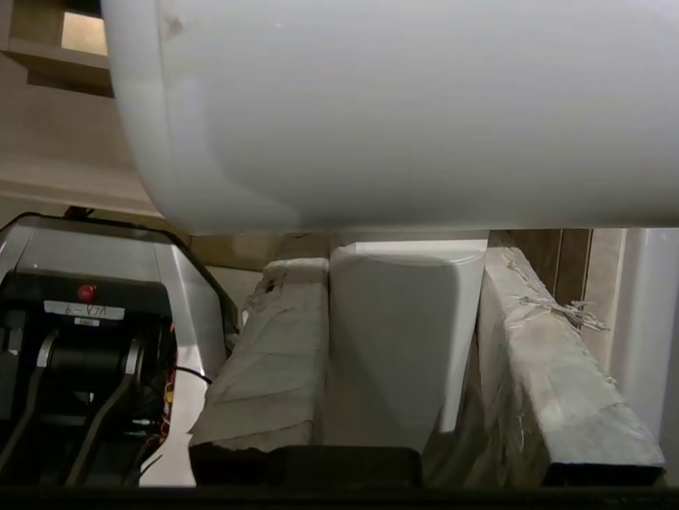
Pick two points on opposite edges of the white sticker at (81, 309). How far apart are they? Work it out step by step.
Real span ≈ 11.9 cm
Opposite edges: (44, 306), (123, 314)
Span in the image = √((123 − 44)² + (314 − 306)²) = 79 px
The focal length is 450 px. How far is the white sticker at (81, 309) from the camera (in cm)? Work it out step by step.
Distance = focal length × real span / span in the image = 450 × 11.9 / 79 = 67.8 cm
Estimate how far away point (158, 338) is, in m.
0.78
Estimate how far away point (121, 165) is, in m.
0.69
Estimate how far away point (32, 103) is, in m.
0.67
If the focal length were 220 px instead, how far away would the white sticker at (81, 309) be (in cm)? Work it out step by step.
Distance = focal length × real span / span in the image = 220 × 11.9 / 79 = 33.1 cm
